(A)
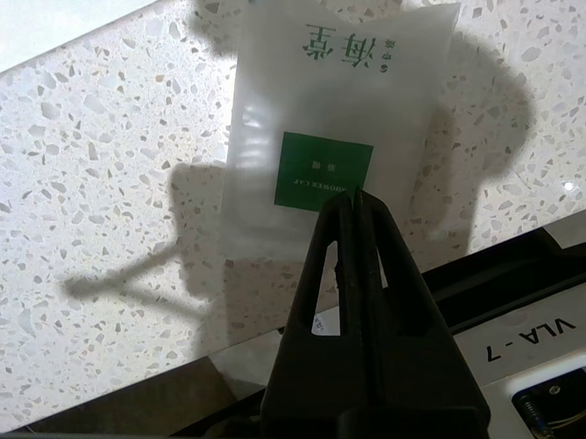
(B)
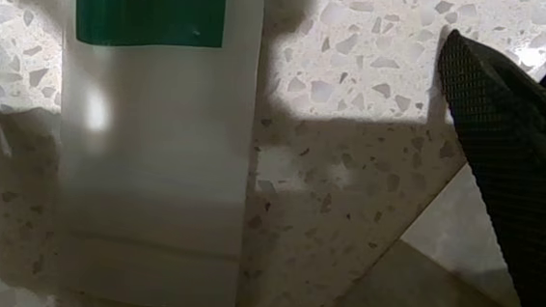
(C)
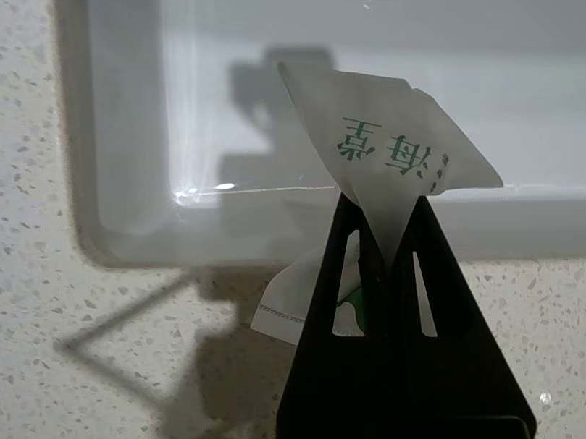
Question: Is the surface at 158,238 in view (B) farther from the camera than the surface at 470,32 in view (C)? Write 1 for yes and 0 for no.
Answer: 0

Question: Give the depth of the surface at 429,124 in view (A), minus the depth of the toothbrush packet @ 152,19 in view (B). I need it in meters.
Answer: 0.036 m

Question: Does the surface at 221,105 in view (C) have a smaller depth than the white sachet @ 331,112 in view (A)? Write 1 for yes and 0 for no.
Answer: 0

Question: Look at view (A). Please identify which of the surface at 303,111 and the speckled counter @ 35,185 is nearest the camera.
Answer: The surface at 303,111

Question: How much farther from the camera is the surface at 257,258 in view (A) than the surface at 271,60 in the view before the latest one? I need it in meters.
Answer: 0.035 m

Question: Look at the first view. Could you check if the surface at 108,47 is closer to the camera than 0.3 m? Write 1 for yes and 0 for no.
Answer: 1

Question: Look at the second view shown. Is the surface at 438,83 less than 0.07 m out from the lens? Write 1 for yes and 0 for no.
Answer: 0

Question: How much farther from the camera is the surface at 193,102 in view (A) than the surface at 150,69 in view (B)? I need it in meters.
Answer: 0.024 m

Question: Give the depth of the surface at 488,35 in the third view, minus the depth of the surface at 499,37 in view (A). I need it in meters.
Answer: 0.171 m

